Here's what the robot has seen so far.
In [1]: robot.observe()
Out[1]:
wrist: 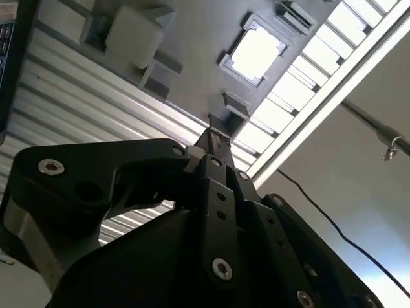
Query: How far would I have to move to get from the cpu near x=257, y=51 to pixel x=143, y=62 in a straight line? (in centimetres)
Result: Approximately 15.7 cm.
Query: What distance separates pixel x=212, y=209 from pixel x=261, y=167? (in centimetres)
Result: My estimate is 32.0 cm.
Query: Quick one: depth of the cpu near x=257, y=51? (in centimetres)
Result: About 27.8 cm from the camera.
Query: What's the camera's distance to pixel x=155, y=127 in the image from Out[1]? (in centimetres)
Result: Its depth is about 35.1 cm.
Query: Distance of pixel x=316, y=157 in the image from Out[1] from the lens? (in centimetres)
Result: 73.4 cm from the camera.
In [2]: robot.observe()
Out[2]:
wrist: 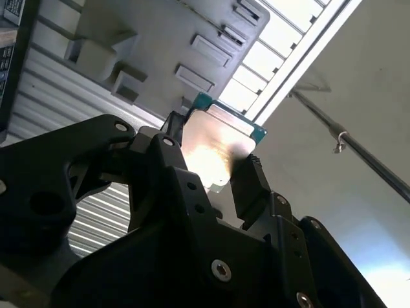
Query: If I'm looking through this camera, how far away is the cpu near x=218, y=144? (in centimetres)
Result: 14.4 cm, roughly.
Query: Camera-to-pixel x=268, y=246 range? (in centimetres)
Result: Maybe 8.7 cm.
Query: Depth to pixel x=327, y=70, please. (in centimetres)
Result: Maybe 119.9 cm.
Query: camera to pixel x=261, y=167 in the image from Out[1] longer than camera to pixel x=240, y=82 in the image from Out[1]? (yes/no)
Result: Yes
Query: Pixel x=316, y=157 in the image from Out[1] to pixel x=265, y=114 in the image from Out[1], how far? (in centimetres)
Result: Roughly 46.4 cm.
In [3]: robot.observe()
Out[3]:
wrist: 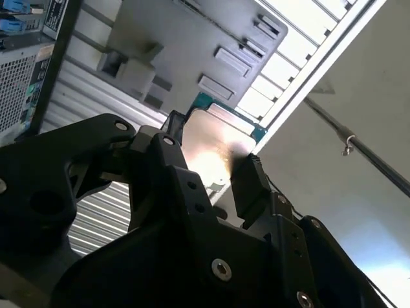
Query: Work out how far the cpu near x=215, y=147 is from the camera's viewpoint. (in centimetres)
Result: It's roughly 14.5 cm from the lens.
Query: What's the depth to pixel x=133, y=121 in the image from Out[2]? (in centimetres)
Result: Maybe 42.2 cm.
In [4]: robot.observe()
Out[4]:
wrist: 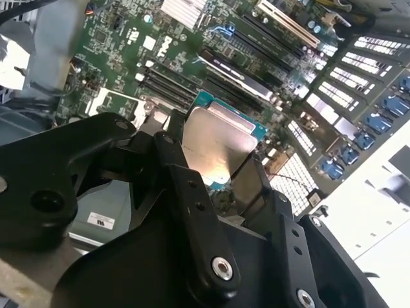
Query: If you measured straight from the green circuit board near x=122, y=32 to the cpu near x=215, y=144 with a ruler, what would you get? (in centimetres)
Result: Close to 24.1 cm.
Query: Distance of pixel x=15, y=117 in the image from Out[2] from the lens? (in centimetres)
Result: 41.1 cm.
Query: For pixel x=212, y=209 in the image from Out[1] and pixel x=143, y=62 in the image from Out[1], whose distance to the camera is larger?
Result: Pixel x=143, y=62 in the image from Out[1] is the farther one.
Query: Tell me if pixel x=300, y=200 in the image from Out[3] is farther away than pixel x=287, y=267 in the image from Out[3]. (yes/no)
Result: Yes
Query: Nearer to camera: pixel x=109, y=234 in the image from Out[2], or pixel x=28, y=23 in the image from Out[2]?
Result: Should be pixel x=28, y=23 in the image from Out[2].
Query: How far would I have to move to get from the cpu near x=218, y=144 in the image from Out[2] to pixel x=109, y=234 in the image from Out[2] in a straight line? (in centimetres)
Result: ~50.2 cm
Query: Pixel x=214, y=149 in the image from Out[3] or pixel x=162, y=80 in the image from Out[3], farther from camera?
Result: Looks like pixel x=162, y=80 in the image from Out[3].
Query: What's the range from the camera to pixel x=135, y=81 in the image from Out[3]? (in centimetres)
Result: 26.2 cm or so.
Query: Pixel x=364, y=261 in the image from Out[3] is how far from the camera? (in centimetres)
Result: Depth: 201.8 cm.
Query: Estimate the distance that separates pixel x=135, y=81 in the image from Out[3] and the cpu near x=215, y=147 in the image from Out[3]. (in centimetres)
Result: Just about 15.7 cm.
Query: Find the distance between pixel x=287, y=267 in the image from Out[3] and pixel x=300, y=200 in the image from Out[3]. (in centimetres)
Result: Somewhere around 171.3 cm.
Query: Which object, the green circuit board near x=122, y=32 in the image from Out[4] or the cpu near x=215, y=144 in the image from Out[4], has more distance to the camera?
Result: The green circuit board sits farther back.
